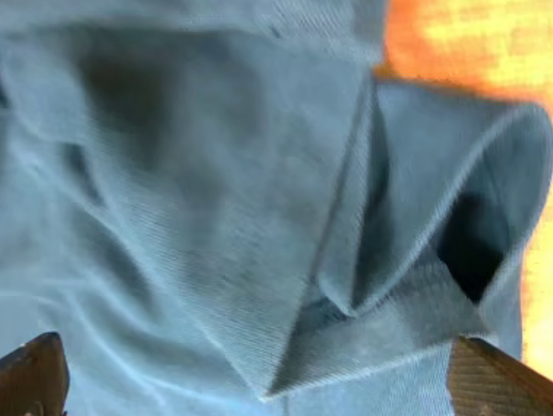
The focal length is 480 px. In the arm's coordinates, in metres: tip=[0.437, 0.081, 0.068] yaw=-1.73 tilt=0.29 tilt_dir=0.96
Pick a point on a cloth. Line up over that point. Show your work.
Cloth: pixel (123, 169)
Spot straight below the gripper: (314, 246)
Gap right in the image ≈ -0.060 m
Gap up in the image ≈ 0.021 m
Image right, in the arm's axes = (cos(yaw), sin(yaw)) = (cos(-1.73), sin(-1.73)) = (-0.159, -0.987)
Image up, in the arm's axes = (-sin(yaw), cos(yaw)) = (0.987, -0.159)
Move = gap right * image right + gap up * image up = -0.060 * (-0.159, -0.987) + 0.021 * (0.987, -0.159) = (0.030, 0.056) m
New position = tip + move = (0.437, 0.081) + (0.030, 0.056) = (0.467, 0.137) m
Length of the move = sqrt(0.030^2 + 0.056^2) = 0.064 m
Lined up already (within 0.02 m)? 0.064 >= 0.02, so no
